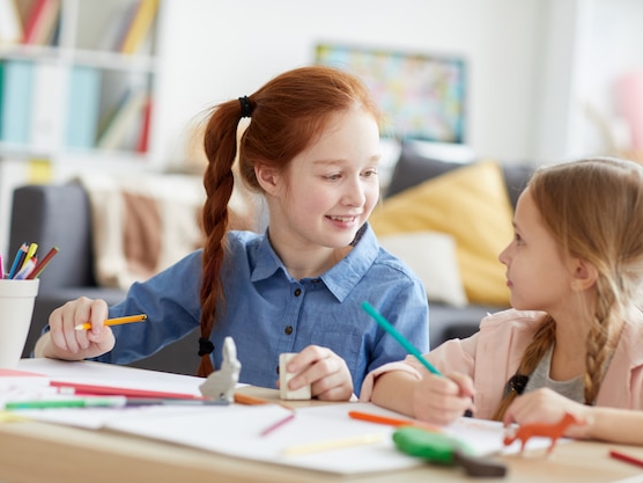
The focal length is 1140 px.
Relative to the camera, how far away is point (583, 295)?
120cm

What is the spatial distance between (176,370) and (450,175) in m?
1.22

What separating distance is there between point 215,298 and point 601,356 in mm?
617

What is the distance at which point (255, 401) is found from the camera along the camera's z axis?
3.44 feet

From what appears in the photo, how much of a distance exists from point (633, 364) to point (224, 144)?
0.73m

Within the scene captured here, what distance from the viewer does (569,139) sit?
4954 millimetres

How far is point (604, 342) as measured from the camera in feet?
3.78

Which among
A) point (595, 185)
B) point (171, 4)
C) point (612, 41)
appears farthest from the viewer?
point (612, 41)

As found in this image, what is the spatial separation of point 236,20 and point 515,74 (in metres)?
1.31

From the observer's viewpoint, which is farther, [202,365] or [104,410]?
[202,365]

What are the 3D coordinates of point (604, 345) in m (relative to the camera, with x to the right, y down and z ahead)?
(0.28, 0.10, 1.15)

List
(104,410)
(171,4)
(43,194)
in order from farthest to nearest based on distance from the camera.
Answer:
(171,4) > (43,194) > (104,410)

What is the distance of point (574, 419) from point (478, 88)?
4200 mm

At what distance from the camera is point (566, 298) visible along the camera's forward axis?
1204 millimetres

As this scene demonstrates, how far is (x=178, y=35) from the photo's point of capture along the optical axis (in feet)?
14.6

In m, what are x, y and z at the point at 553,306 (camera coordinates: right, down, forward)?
(0.25, 0.07, 1.21)

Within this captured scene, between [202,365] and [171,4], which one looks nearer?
[202,365]

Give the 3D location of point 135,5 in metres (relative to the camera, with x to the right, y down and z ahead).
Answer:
(-0.69, -0.87, 4.23)

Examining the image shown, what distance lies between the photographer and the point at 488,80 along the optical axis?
16.4 feet

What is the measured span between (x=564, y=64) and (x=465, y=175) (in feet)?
5.64

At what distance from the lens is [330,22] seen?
4726mm

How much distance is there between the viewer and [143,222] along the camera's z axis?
327cm
